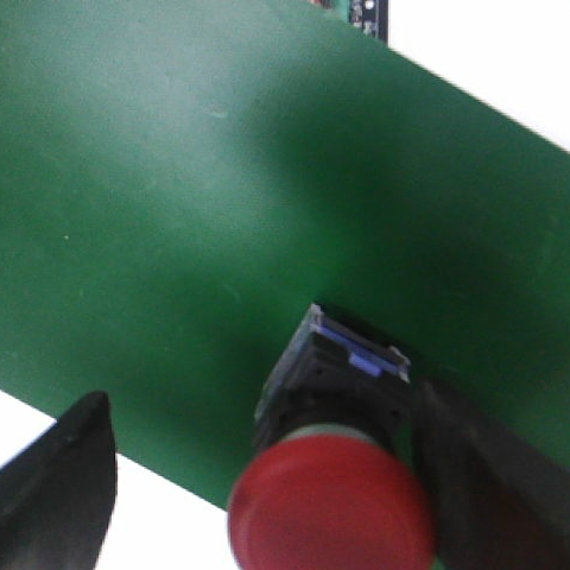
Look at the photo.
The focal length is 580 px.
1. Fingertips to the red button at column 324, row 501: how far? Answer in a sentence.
Measured at the fingertips, my distance to the red button at column 324, row 501 is 19 millimeters.
